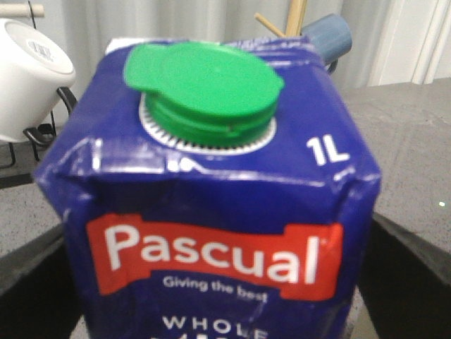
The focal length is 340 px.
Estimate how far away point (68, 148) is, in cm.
6.2
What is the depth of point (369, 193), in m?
0.061
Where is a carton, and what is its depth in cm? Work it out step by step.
Position in the image: (211, 212)
Edges: (39, 187), (379, 187)
Size in pixels = 379 - 39 = 340 px
Real size: about 5.9 cm
Distance from the camera = focal length * real size / size in pixels = 340 * 5.9 / 340 = 5.9 cm
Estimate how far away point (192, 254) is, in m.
0.065
